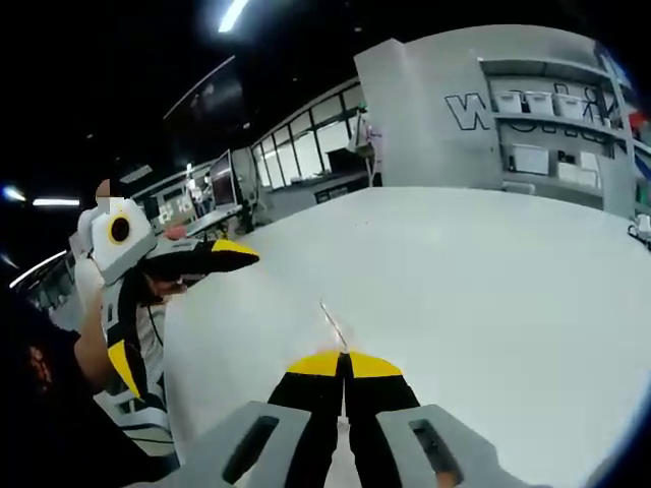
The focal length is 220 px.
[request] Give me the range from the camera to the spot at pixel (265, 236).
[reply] about 0.80 meters
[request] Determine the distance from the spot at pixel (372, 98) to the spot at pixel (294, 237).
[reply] about 2.73 meters
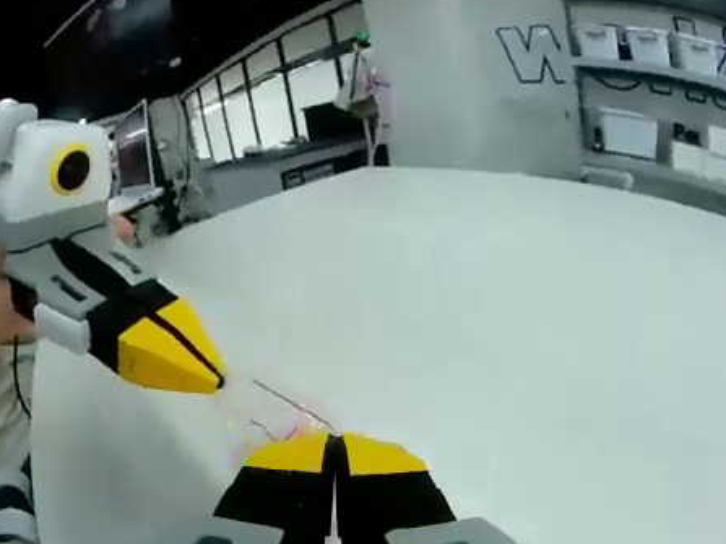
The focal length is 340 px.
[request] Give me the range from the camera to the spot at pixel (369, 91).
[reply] about 2.57 meters
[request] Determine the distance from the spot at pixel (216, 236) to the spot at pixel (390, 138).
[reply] about 2.44 meters
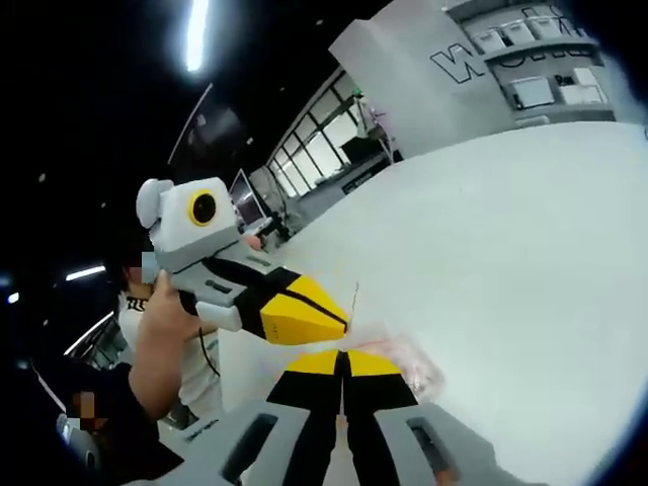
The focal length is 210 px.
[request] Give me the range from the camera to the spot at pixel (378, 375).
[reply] about 0.08 meters
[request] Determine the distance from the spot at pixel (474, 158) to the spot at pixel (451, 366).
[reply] about 0.67 meters
